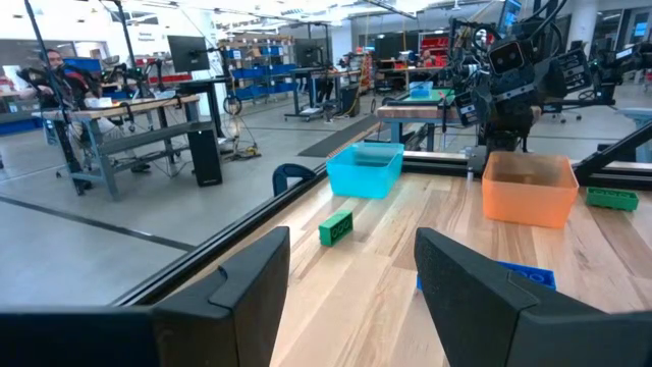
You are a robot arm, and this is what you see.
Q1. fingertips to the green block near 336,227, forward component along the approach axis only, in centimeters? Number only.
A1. 35

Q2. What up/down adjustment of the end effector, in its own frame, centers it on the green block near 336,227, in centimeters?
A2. down: 17

